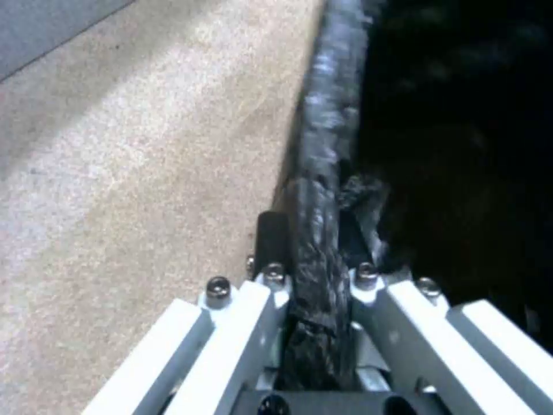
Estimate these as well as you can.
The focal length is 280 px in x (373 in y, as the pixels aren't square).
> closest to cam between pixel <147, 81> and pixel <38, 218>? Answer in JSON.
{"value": "pixel <38, 218>"}
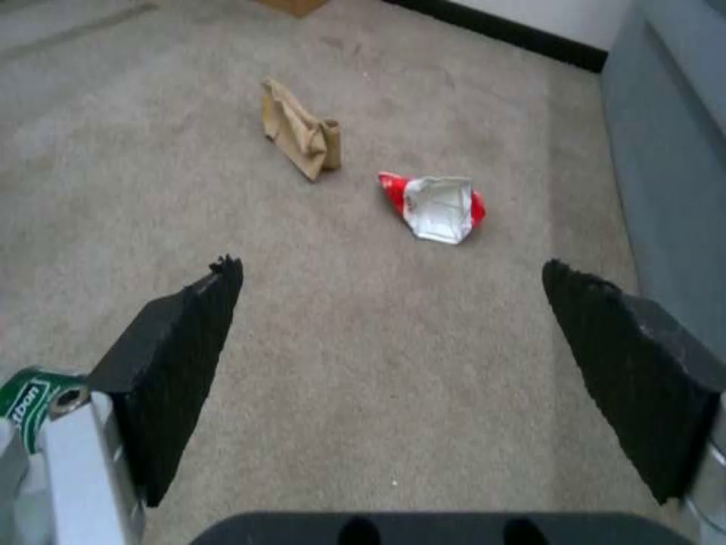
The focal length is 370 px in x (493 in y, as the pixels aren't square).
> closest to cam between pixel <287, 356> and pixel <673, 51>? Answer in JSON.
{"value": "pixel <287, 356>"}
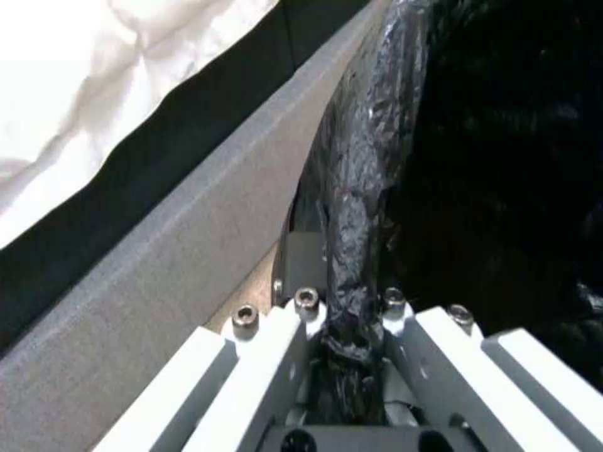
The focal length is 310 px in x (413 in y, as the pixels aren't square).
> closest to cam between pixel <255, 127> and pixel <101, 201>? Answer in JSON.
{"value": "pixel <101, 201>"}
